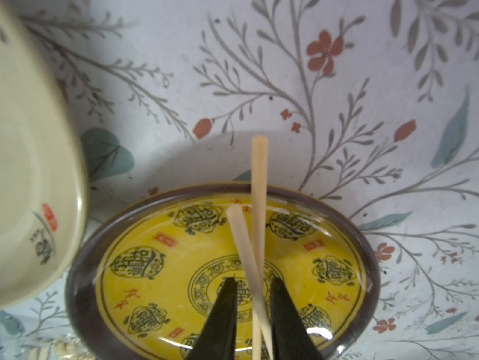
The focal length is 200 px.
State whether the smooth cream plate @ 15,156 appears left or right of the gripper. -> Left
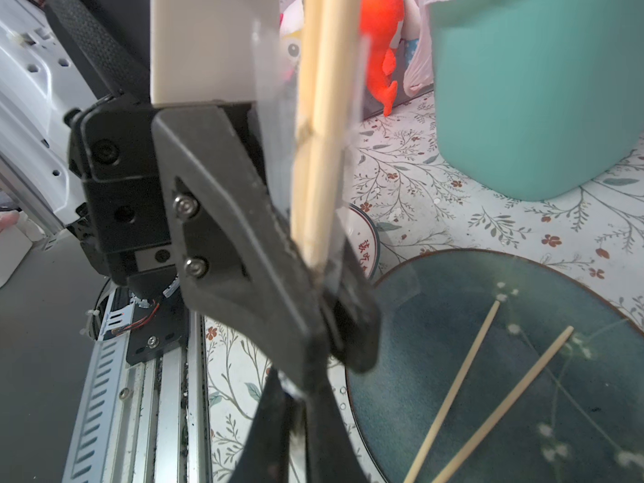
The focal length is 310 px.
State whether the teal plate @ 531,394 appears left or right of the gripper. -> Right
